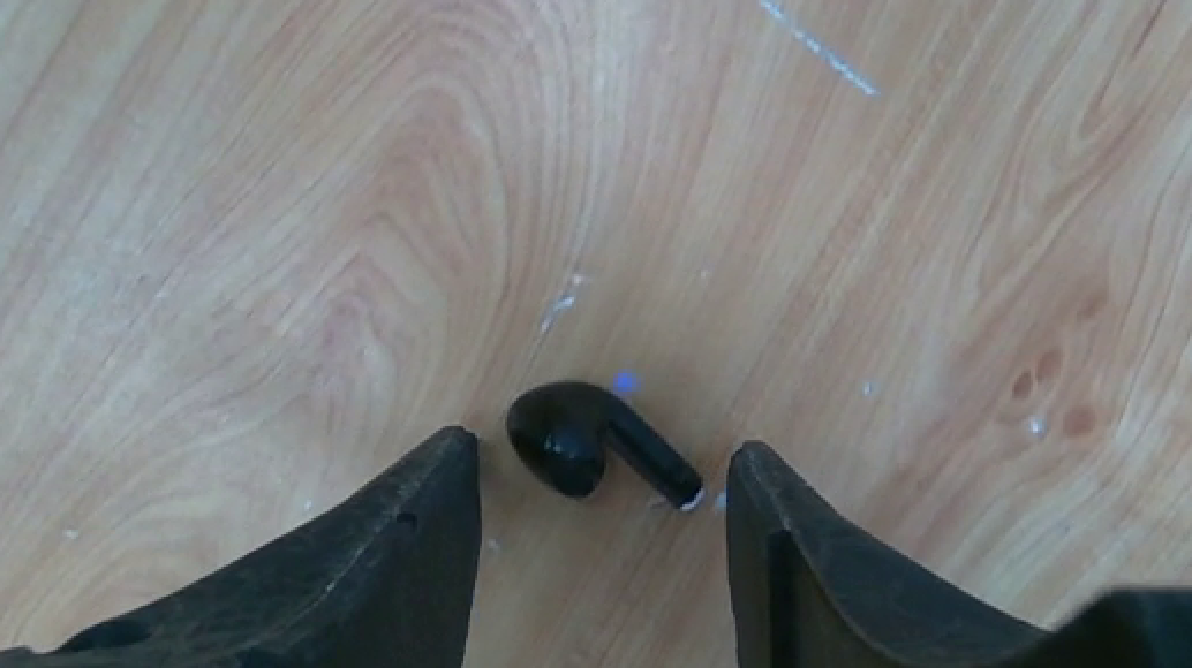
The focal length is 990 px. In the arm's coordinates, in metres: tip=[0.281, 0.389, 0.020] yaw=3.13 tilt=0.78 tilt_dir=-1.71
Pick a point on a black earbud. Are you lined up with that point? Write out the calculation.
Black earbud: at (572, 420)
Spot straight below the gripper: (600, 459)
Offset right in the image ≈ -0.004 m
Offset up in the image ≈ 0.007 m
Image right, in the arm's axes = (cos(yaw), sin(yaw)) = (cos(3.13), sin(3.13)) = (-1.000, 0.012)
Image up, in the arm's axes = (-sin(yaw), cos(yaw)) = (-0.012, -1.000)
Move = offset right × image right + offset up × image up = -0.004 × (-1.000, 0.012) + 0.007 × (-0.012, -1.000) = (0.004, -0.007) m
Target = tip + move = (0.281, 0.389) + (0.004, -0.007) = (0.285, 0.382) m
Distance to move = √(0.004² + (-0.007)²) = 0.008 m
Lined up (within 0.02 m)? 0.008 < 0.02, so yes
